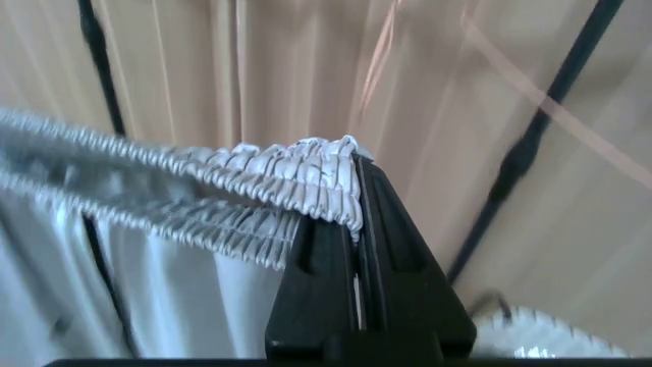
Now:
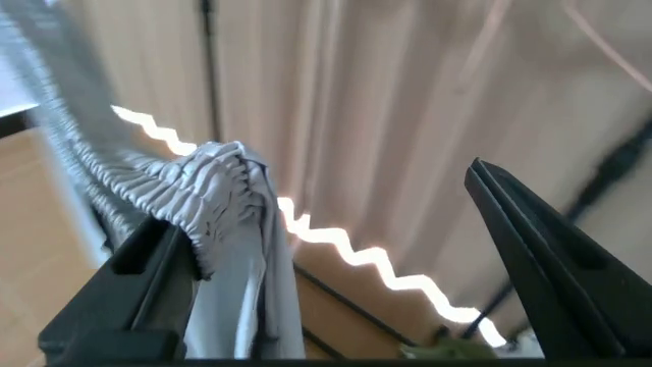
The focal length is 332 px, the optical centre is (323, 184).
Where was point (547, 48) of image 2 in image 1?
[448, 59]
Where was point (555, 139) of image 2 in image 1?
[466, 141]
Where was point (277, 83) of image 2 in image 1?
[191, 105]
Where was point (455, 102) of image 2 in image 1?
[373, 114]
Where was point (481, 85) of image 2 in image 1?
[394, 96]
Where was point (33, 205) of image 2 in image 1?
out of view
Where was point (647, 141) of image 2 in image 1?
[539, 138]
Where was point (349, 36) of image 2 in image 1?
[261, 54]
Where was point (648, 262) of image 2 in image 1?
[554, 243]
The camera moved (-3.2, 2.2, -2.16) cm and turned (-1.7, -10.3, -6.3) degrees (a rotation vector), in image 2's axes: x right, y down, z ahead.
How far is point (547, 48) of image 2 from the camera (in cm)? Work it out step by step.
In image 1: (448, 59)
Lens distortion: small
Without the rotation = (448, 59) rotated by (1.7, 10.3, 6.3) degrees = (540, 55)
Disparity in x = 540 - 547 = -7 px, too small to triangulate
Estimated depth ~ 60.6 cm
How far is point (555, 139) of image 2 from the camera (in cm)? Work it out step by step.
In image 1: (466, 141)
Lens distortion: small
Without the rotation = (466, 141) rotated by (1.7, 10.3, 6.3) degrees = (549, 147)
Disparity in y = 147 - 139 = 8 px, too small to triangulate
Estimated depth ~ 69.5 cm
